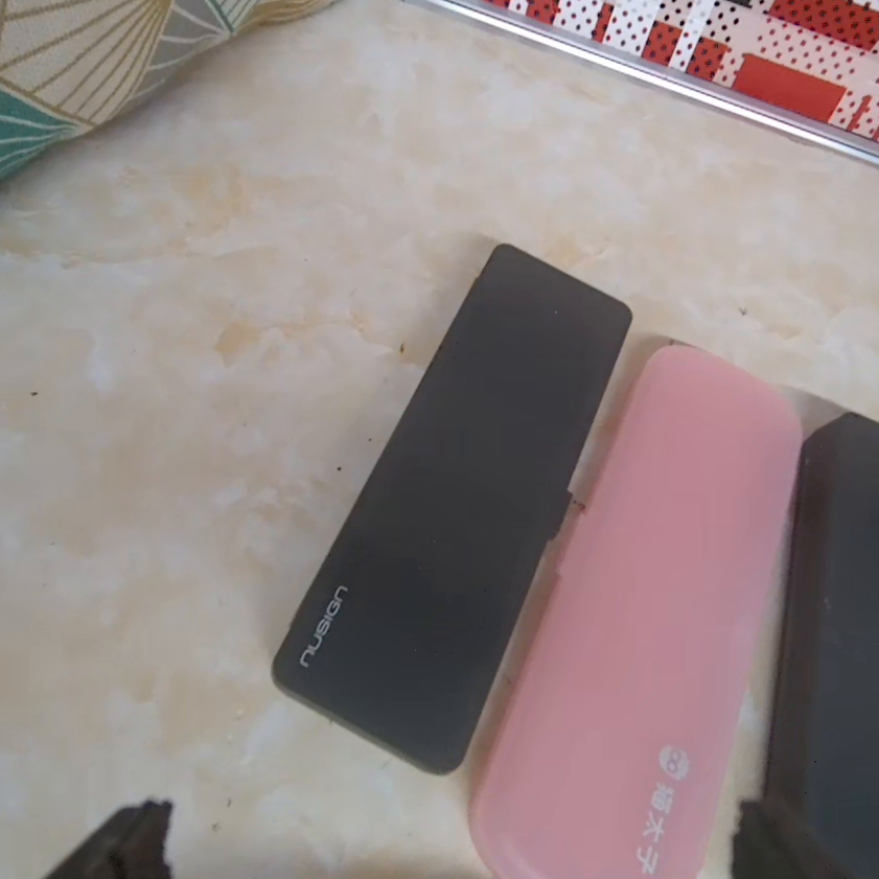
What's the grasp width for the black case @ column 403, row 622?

approx. 67 mm

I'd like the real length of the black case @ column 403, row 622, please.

approx. 190 mm

